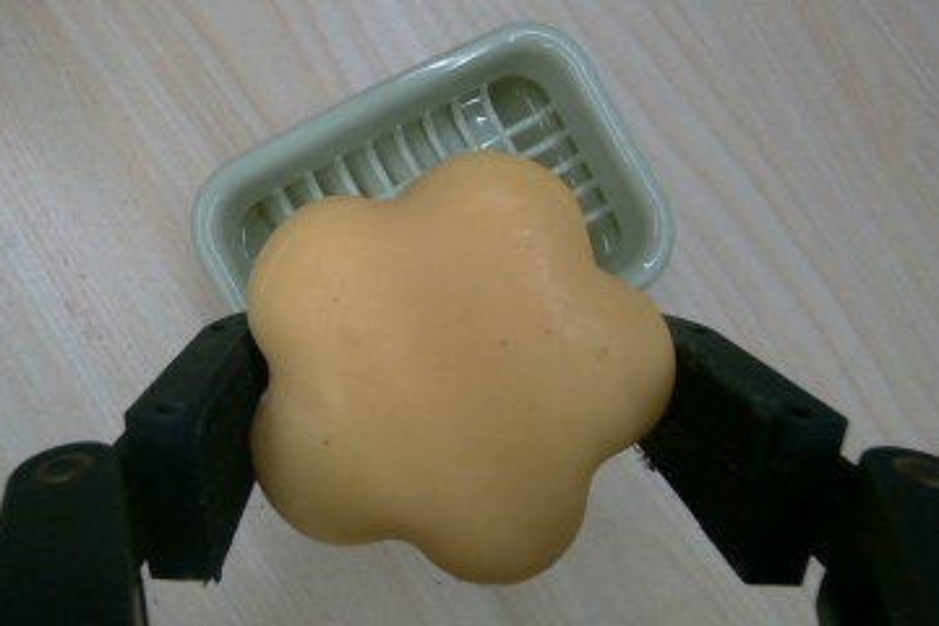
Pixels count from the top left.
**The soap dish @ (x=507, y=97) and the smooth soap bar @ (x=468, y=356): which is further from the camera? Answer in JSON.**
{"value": "soap dish"}

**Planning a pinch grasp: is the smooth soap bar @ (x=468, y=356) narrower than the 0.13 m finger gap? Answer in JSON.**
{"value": true}

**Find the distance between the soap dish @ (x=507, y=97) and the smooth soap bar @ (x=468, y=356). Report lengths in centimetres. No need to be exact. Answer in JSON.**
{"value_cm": 13}

